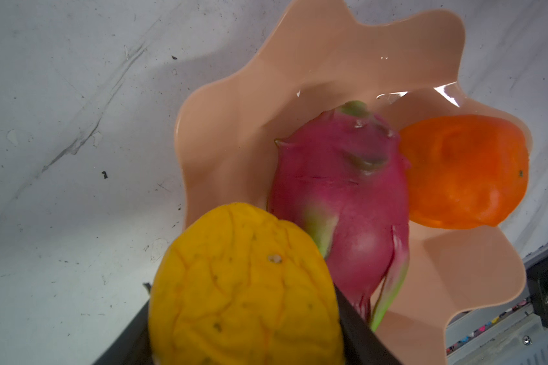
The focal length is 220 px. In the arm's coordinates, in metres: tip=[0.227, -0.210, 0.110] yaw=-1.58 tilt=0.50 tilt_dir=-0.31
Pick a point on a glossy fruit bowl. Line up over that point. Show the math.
Glossy fruit bowl: pixel (339, 54)
Going straight down, the gripper lands at: (228, 233)
Error right in the picture ≈ 0.076 m
Error up in the picture ≈ 0.127 m
Picture right, in the arm's axes = (cos(yaw), sin(yaw)) = (cos(-1.58), sin(-1.58)) = (-0.009, -1.000)
Picture up, in the arm's axes = (-sin(yaw), cos(yaw)) = (1.000, -0.009)
Move = error right · picture right + error up · picture up = 0.076 · (-0.009, -1.000) + 0.127 · (1.000, -0.009) = (0.126, -0.077) m
Target = tip + move = (0.227, -0.210) + (0.126, -0.077) = (0.353, -0.287) m
Length of the move = √(0.126² + (-0.077)²) = 0.148 m
Lined up before moving (within 0.02 m)? 0.148 ≥ 0.02, so no
